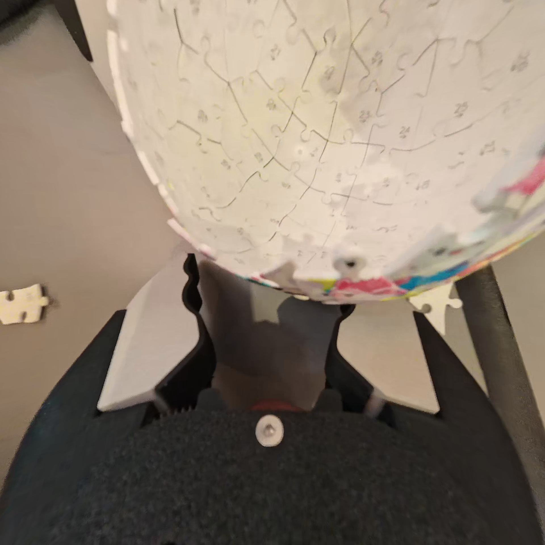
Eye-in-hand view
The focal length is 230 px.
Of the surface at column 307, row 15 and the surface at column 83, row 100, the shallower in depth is the surface at column 307, row 15.
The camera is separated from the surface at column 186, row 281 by 3.9 inches.
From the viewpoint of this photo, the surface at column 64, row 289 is 5.8 inches away.
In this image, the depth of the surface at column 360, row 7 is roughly 3.6 inches.
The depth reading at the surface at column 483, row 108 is 3.2 inches.
